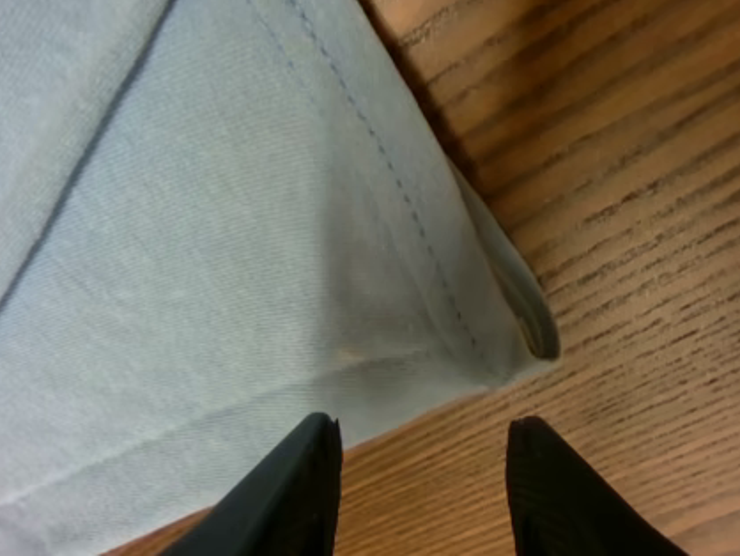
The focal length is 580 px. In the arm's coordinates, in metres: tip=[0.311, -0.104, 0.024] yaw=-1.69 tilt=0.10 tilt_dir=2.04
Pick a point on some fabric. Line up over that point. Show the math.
Fabric: pixel (176, 262)
Spot straight below the gripper: (433, 334)
Error right in the image ≈ -0.056 m
Error up in the image ≈ 0.013 m
Image right, in the arm's axes = (cos(yaw), sin(yaw)) = (cos(-1.69), sin(-1.69)) = (-0.119, -0.993)
Image up, in the arm's axes = (-sin(yaw), cos(yaw)) = (0.993, -0.119)
Move = error right × image right + error up × image up = -0.056 × (-0.119, -0.993) + 0.013 × (0.993, -0.119) = (0.020, 0.054) m
Target = tip + move = (0.311, -0.104) + (0.020, 0.054) = (0.331, -0.050) m
Distance to move = √(0.020² + 0.054²) = 0.058 m
Already lined up (within 0.02 m)? 0.058 ≥ 0.02, so no
